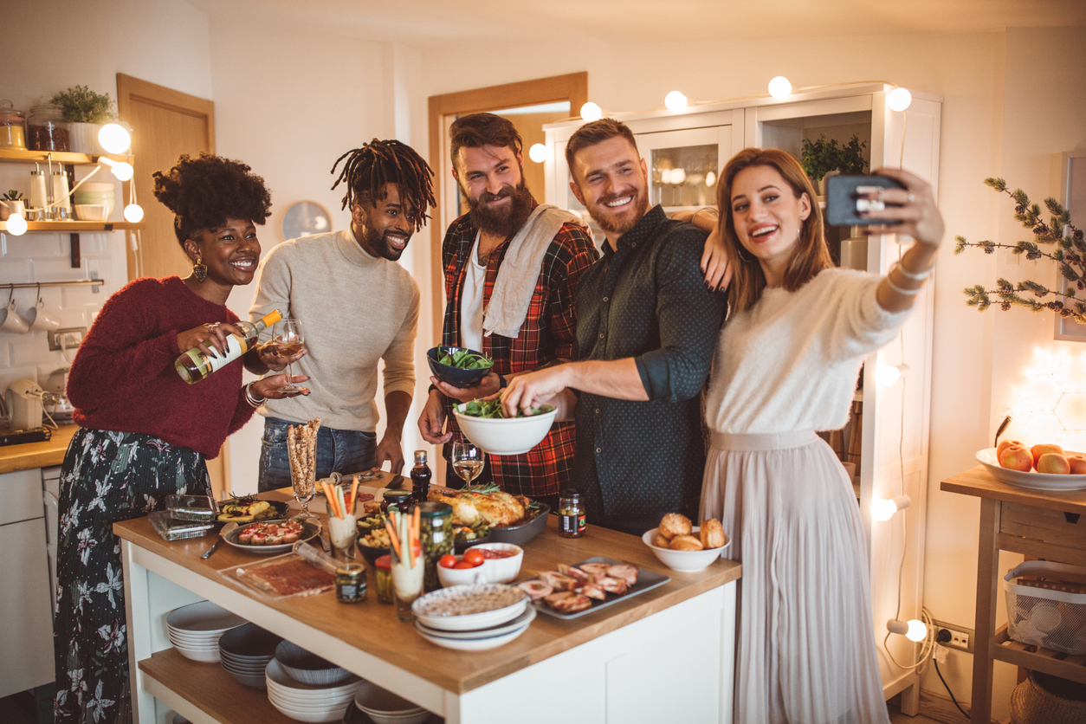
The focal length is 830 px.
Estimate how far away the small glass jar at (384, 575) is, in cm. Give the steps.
Endpoints: (382, 555), (385, 603)
Actual size ≈ 9.0 cm
Apparent size = sqrt((385 - 382)^2 + (603 - 555)^2) = 48 px
Distance = focal length * actual size / apparent size = 830 * 9.0 / 48 = 155.6 cm
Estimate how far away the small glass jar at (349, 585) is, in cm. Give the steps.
Endpoints: (350, 563), (350, 603)
Actual size ≈ 7.4 cm
Apparent size = 603 - 563 = 40 px
Distance = focal length * actual size / apparent size = 830 * 7.4 / 40 = 153.6 cm
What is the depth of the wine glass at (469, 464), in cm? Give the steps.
Endpoints: (468, 442), (468, 489)
Actual size ≈ 11.2 cm
Apparent size = 489 - 442 = 47 px
Distance = focal length * actual size / apparent size = 830 * 11.2 / 47 = 197.8 cm
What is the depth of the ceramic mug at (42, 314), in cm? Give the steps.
Endpoints: (36, 299), (57, 329)
Actual size ≈ 15.7 cm
Apparent size = sqrt((57 - 36)^2 + (329 - 299)^2) = 37 px
Distance = focal length * actual size / apparent size = 830 * 15.7 / 37 = 352.2 cm
